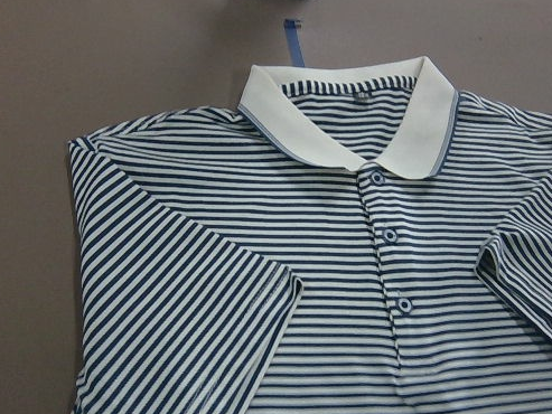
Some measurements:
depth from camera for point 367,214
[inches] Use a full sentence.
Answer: Point 367,214 lies at roughly 14.6 in from the camera.
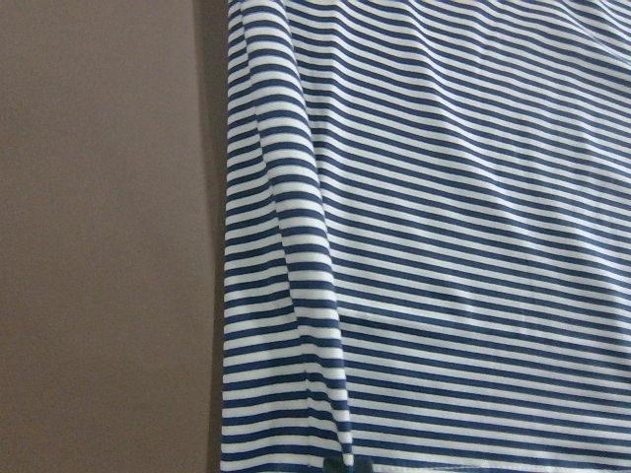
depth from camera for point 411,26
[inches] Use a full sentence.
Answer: Point 411,26 lies at roughly 9.1 in from the camera.
